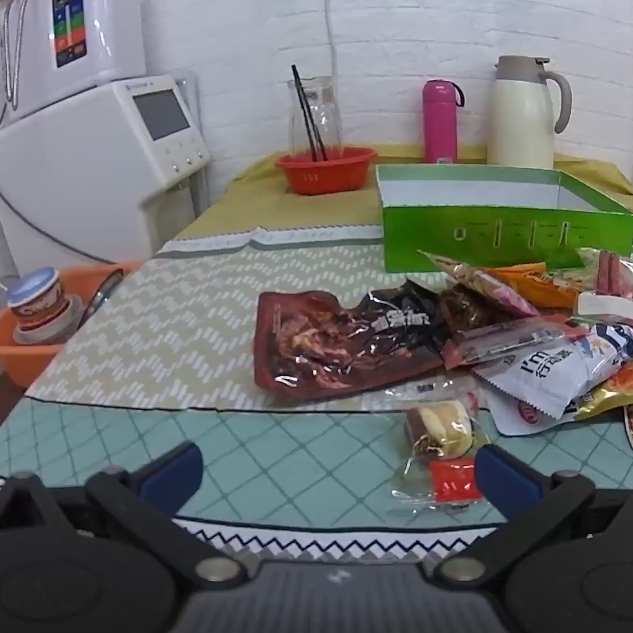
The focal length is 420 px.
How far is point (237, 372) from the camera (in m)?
0.298
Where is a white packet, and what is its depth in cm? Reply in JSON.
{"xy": [554, 371], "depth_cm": 22.1}
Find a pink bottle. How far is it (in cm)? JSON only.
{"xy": [438, 120], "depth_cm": 67.7}
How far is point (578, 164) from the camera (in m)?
0.722
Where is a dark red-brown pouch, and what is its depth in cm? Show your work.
Pixel: (334, 348)
Edge pixels: (253, 349), (451, 333)
Apparent span = sqrt((451 - 253)^2 + (349 - 333)^2) = 199 px
Real span: about 14.0 cm
Distance from the camera = focal length * real span / apparent span = 420 * 14.0 / 199 = 29.5 cm
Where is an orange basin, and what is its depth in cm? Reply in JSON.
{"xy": [26, 365], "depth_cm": 50.3}
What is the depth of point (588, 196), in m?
0.453
